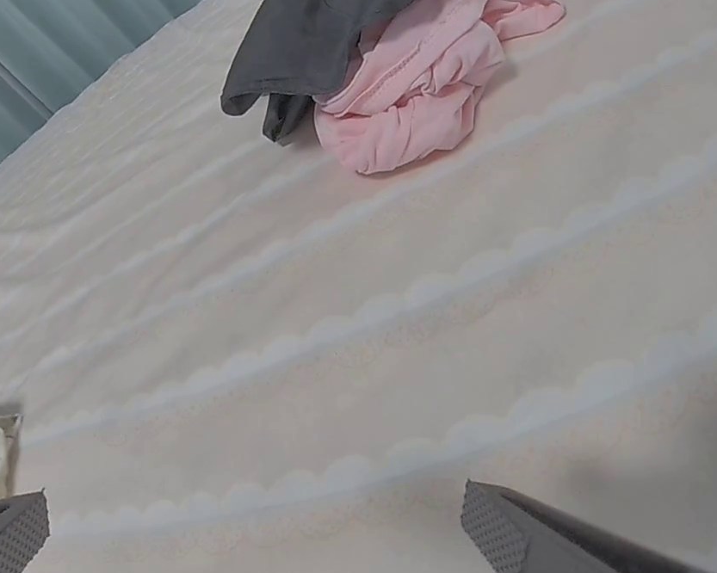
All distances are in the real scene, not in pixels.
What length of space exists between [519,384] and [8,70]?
1.72m

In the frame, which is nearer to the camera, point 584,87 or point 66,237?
point 584,87

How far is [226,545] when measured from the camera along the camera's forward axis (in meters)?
0.19

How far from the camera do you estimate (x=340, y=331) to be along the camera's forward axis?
24.2 cm

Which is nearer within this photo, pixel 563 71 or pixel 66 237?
pixel 563 71

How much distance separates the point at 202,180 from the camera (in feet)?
1.31

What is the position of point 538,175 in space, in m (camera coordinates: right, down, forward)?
(0.102, -0.060, 0.245)

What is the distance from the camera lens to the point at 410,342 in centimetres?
22.3

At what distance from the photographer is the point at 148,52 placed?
88.7 centimetres

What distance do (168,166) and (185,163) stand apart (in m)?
0.03

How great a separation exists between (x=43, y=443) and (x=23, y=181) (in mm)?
813

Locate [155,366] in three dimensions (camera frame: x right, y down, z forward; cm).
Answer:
(-13.8, 5.7, 28.4)

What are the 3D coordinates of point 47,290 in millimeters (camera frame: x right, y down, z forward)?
(-353, 6, 429)

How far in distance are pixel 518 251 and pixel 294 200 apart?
0.17m

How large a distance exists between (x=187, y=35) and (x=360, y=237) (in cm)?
78.5

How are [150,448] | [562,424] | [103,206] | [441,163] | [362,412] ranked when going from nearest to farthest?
[562,424] < [362,412] < [150,448] < [441,163] < [103,206]

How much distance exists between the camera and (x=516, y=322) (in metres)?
0.21

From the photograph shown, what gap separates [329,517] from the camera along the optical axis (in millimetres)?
187

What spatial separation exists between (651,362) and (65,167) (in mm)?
858

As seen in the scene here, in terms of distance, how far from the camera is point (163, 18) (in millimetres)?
1198

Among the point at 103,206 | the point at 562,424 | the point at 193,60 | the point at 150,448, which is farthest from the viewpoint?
the point at 193,60

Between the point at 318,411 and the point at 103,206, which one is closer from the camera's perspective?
the point at 318,411

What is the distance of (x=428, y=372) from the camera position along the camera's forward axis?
0.691 feet
